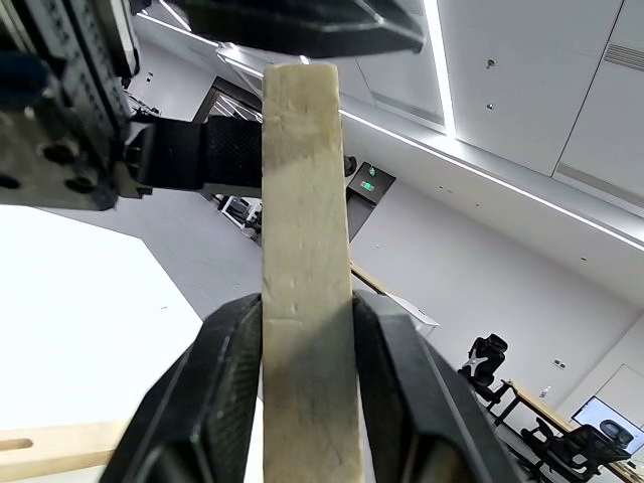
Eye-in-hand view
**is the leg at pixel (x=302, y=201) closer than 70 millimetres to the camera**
no

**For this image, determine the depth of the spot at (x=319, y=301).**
approx. 3.6 inches

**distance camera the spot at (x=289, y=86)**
approx. 4.4 inches

